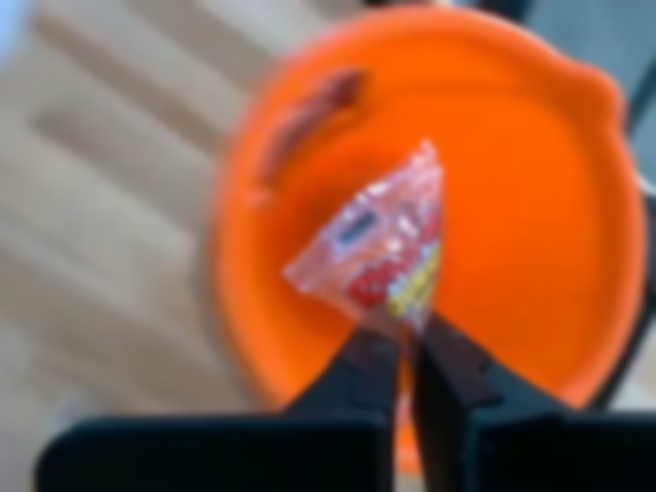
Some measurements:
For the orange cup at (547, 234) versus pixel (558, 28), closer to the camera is the orange cup at (547, 234).
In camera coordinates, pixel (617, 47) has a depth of 136.6 cm.
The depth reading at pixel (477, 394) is 6.2 cm.
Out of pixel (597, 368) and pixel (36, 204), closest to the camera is pixel (597, 368).
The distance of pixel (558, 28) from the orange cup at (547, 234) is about 143.3 cm.
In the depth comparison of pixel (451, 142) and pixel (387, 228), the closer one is pixel (387, 228).
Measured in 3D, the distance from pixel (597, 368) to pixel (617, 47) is 161.9 cm.
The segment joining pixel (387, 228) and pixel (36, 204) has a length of 22.6 cm.
